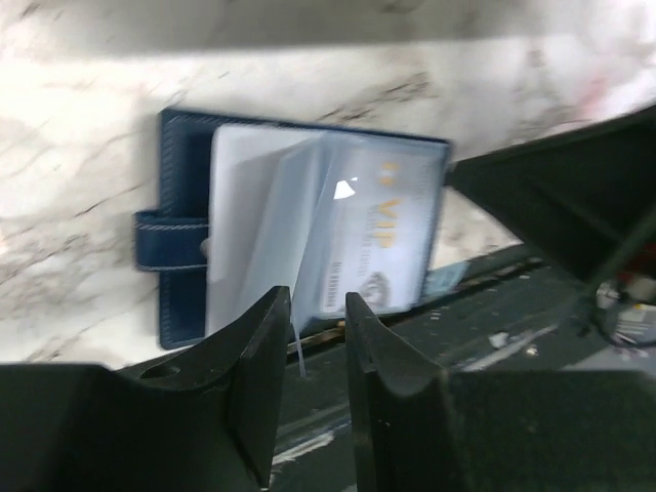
Operator: Which of these is closer to the viewer: the spot at pixel <135, 36> or the spot at pixel <238, 426>?
Robot: the spot at pixel <238, 426>
Operator: Give the depth of the spot at pixel <443, 249> relative to the camera. No need to be exact. Spell it out.
Robot: ten inches
Operator: Straight-line distance, the spot at pixel <443, 249> to the spot at pixel <539, 226>? No need to be exact. Spell it out.
Robot: four inches
Operator: Give me the range from the camera to the spot at pixel <539, 226>. No need to be exact. Spell it out.
Robot: seven inches
Operator: Is the camera closer to the spot at pixel <99, 264> than to the spot at pixel <387, 233>?
Robot: yes
